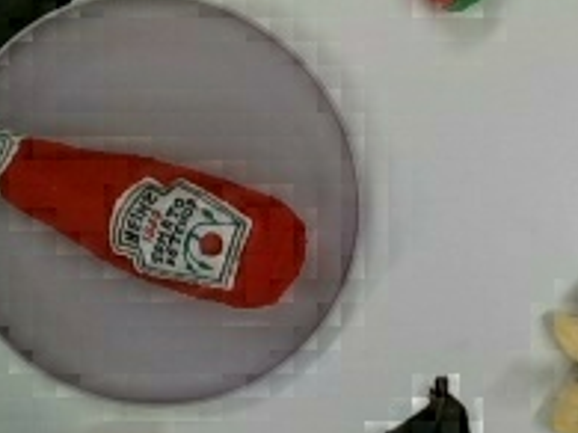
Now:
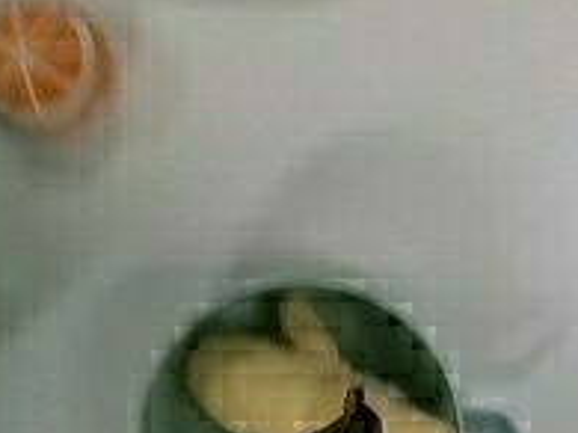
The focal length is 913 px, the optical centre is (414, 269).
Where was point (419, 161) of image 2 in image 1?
out of view
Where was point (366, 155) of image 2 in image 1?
out of view
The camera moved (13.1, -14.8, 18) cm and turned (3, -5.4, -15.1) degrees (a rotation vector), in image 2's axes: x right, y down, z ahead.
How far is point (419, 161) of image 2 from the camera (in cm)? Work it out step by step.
Match in image 1: out of view, so can't triangulate
Depth by eye: about 40.4 cm
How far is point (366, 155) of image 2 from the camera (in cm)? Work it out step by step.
Match in image 1: out of view, so can't triangulate
Depth by eye: about 40.6 cm
